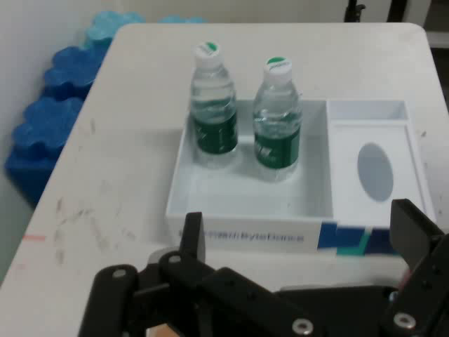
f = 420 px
How far should the jaws open to grab the bottle seen at column 278, row 107?
Answer: About 2.3 inches.
Say the depth of the bottle seen at column 278, row 107.
Answer: About 19.3 inches.
